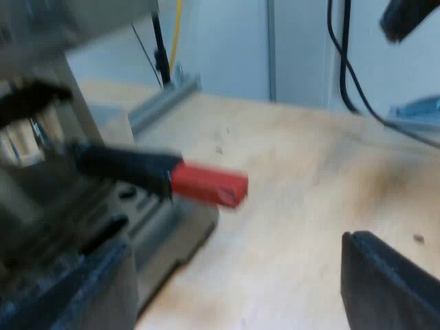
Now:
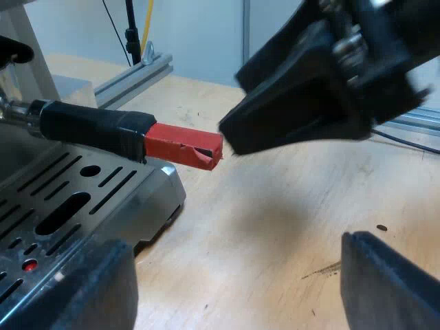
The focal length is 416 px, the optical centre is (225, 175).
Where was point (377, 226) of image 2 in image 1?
[414, 236]
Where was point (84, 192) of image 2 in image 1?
[123, 215]
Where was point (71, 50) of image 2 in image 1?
[105, 75]
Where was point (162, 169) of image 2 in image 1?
hidden
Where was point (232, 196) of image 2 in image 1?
[265, 212]
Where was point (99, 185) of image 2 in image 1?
[136, 207]
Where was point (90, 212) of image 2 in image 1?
[128, 233]
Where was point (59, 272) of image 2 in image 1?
hidden
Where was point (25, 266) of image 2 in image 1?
hidden
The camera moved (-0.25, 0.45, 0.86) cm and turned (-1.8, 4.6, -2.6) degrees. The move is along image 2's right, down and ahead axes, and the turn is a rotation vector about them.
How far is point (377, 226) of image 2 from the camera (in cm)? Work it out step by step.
In image 1: (414, 236)
Lens distortion: small
Without the rotation = (414, 236) rotated by (1.8, -4.6, 2.6) degrees = (372, 228)
Shift in x = 372 - 377 = -5 px, too small to triangulate
Estimated depth ~ 41.0 cm
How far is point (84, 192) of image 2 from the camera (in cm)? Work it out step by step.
In image 1: (123, 215)
Lens distortion: small
Without the rotation = (123, 215) rotated by (1.8, -4.6, 2.6) degrees = (86, 197)
Shift in y = 197 - 192 = 5 px, too small to triangulate
Estimated depth ~ 36.8 cm
